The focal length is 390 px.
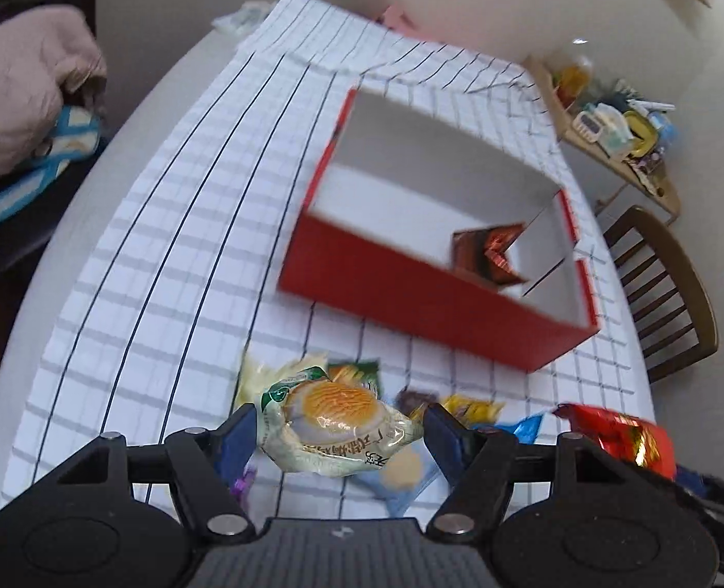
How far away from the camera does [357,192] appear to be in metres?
0.437

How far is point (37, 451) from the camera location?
19.2cm

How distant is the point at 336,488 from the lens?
26.4 centimetres

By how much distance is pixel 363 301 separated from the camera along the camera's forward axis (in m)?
0.325

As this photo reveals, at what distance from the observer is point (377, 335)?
1.137 feet

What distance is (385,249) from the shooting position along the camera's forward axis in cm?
26.3

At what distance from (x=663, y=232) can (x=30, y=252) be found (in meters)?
1.453

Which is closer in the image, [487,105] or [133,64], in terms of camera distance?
[487,105]

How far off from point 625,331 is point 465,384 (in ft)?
1.137

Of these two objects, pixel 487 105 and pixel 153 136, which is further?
pixel 487 105

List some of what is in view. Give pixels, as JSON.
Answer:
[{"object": "clear-wrapped pastry packet", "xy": [335, 421]}]

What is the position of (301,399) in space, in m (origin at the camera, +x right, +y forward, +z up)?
(-0.022, 0.136, -0.038)

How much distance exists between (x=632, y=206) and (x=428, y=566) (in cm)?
106.7

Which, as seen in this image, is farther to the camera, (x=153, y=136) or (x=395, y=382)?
(x=153, y=136)

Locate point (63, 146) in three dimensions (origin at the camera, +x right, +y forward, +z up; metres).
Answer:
(-0.685, 0.652, 0.362)

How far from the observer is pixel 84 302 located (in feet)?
0.870

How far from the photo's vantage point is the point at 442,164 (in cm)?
43.1

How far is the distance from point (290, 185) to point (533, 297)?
0.993ft
